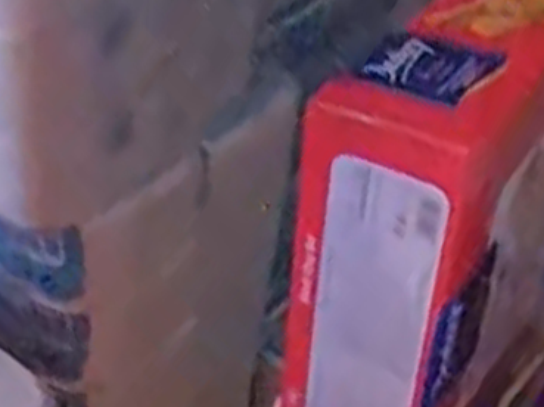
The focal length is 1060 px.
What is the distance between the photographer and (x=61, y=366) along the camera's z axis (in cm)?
100.2

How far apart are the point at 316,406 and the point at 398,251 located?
0.422 feet

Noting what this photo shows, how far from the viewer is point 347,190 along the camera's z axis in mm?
535

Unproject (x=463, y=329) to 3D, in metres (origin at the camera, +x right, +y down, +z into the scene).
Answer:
(0.103, 0.068, 0.585)

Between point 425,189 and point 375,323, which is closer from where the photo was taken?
point 425,189

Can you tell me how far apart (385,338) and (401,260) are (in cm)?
6.3

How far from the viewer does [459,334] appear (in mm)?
582

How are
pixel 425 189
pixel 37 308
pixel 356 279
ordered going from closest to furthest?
pixel 425 189 → pixel 356 279 → pixel 37 308

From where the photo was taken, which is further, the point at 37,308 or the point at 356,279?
the point at 37,308

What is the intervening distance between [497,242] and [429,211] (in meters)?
0.096

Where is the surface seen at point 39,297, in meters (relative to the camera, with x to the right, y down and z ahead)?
(-0.210, 0.085, 0.947)

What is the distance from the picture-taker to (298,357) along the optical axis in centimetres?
61.5

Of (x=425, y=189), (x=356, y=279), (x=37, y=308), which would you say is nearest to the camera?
(x=425, y=189)

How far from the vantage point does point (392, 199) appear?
0.525 metres

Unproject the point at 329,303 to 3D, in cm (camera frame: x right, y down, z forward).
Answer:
(3.1, 5.5, 58.8)

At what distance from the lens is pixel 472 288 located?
0.574 meters

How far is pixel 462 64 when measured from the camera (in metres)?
0.558

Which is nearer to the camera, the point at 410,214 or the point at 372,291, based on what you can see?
the point at 410,214

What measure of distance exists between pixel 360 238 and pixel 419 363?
75mm

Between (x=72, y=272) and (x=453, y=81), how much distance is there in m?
0.518

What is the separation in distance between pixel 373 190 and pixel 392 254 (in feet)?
0.137

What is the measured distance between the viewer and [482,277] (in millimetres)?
589

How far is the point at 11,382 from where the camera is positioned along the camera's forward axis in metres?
0.818
